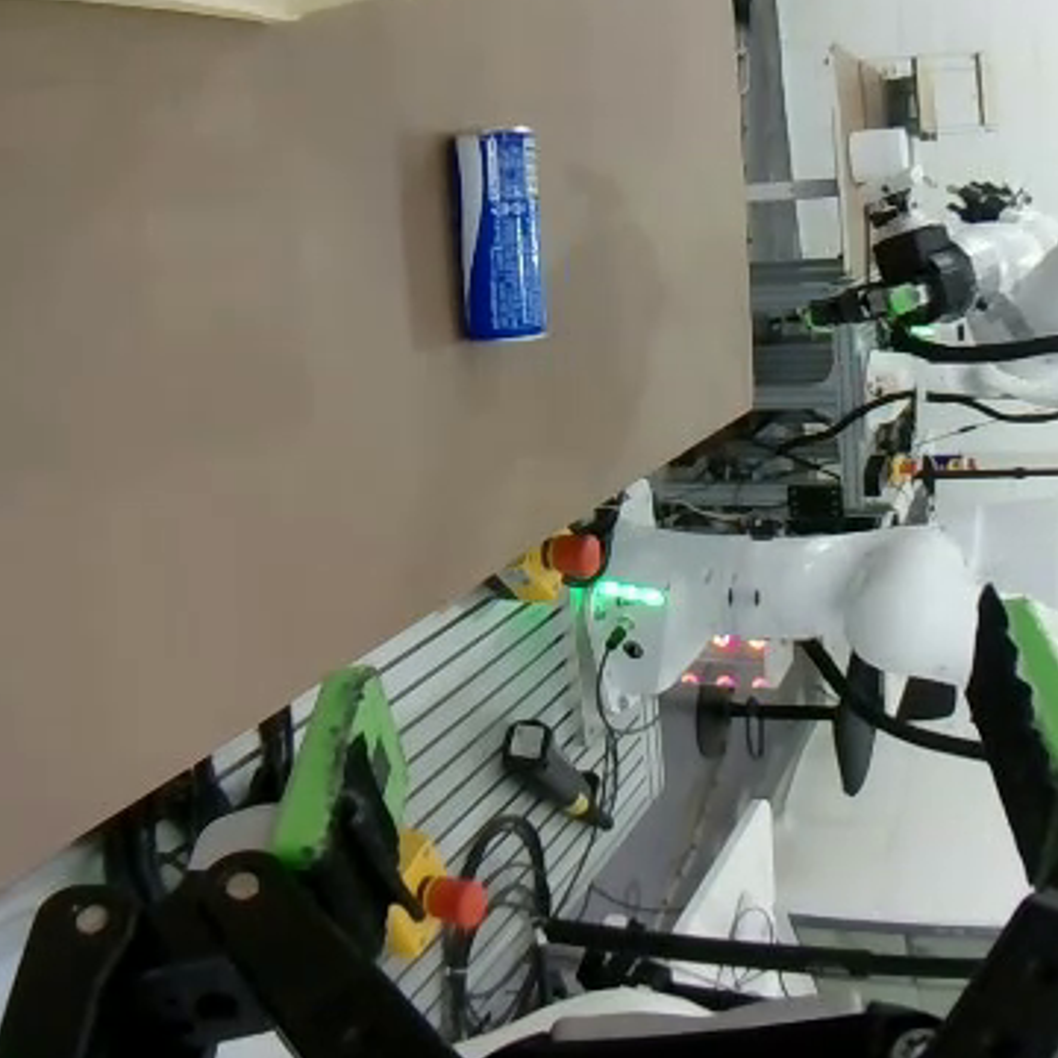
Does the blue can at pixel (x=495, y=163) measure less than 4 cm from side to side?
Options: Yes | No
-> No
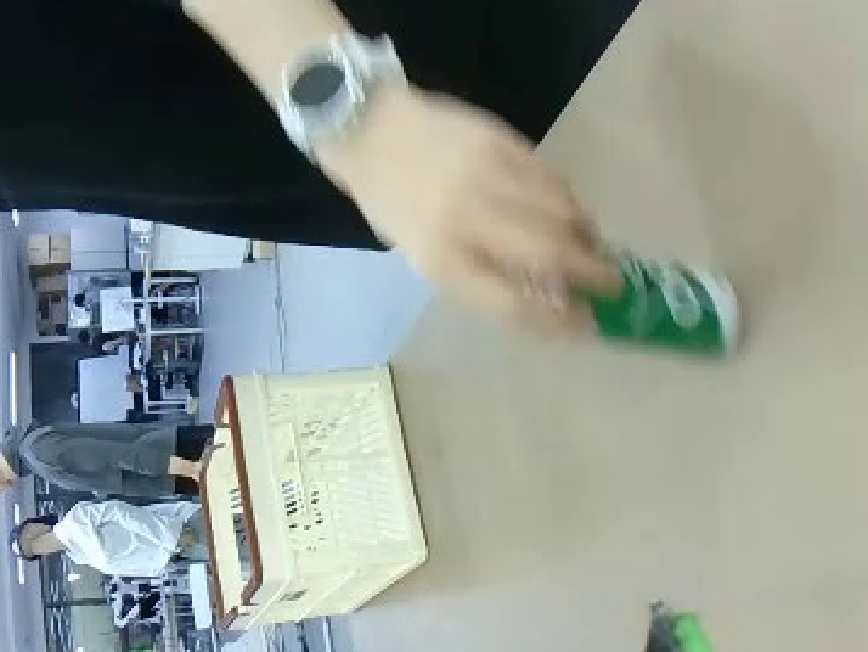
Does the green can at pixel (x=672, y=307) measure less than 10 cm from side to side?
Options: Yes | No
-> Yes
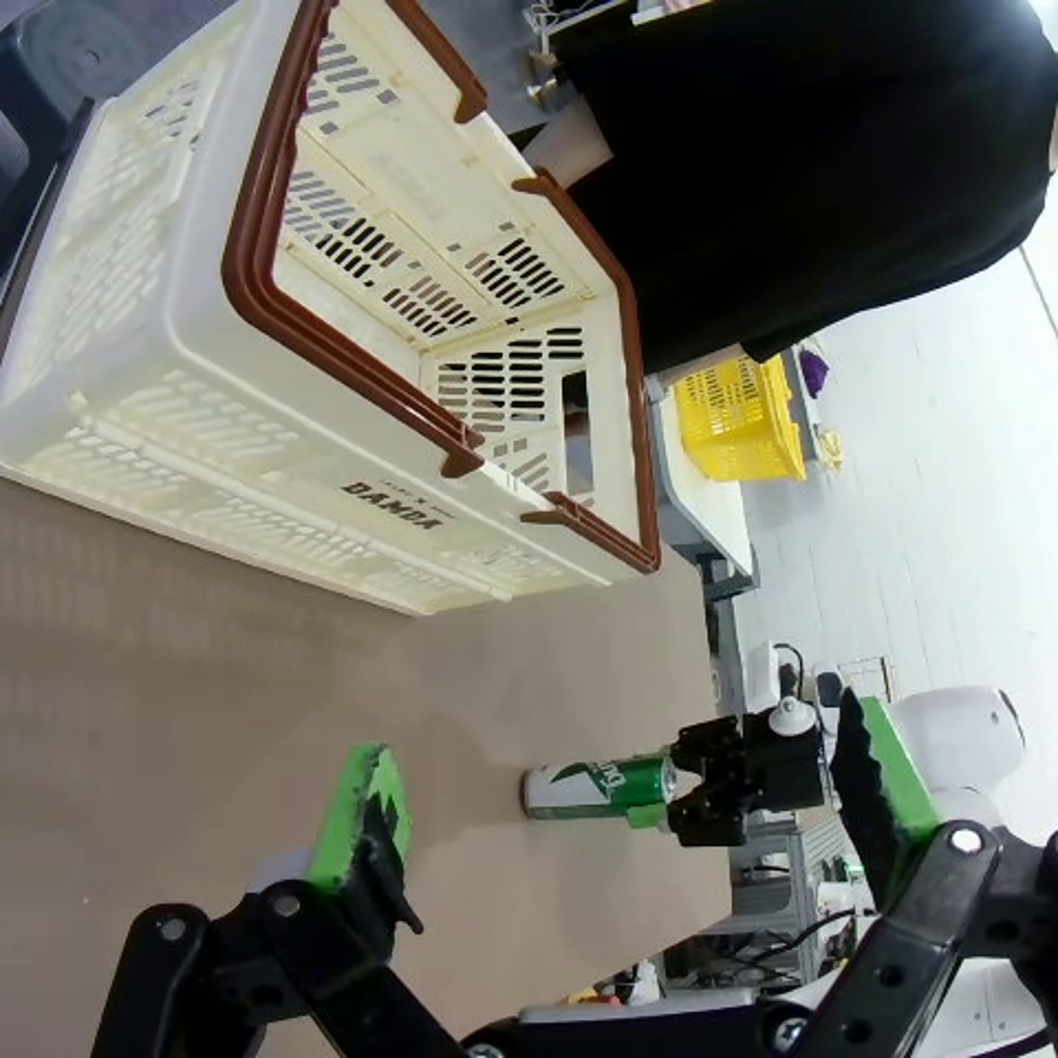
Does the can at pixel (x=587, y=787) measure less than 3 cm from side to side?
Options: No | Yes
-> No
